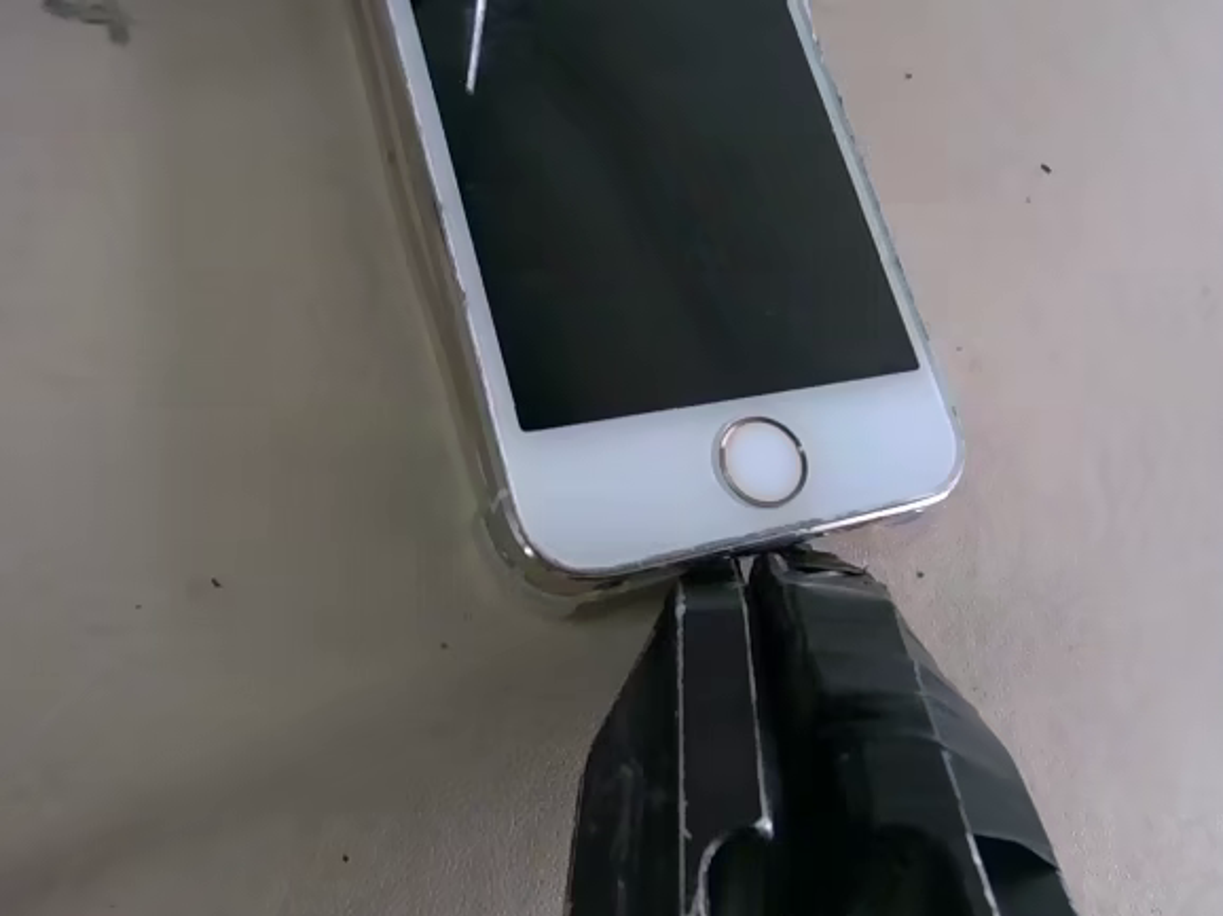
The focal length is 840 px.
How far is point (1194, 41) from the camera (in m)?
0.170
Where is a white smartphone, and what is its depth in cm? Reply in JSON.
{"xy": [692, 328], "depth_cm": 9.6}
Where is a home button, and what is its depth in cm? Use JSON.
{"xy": [764, 464], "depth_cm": 9.5}
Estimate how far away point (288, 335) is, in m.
0.095
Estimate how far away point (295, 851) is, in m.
0.082
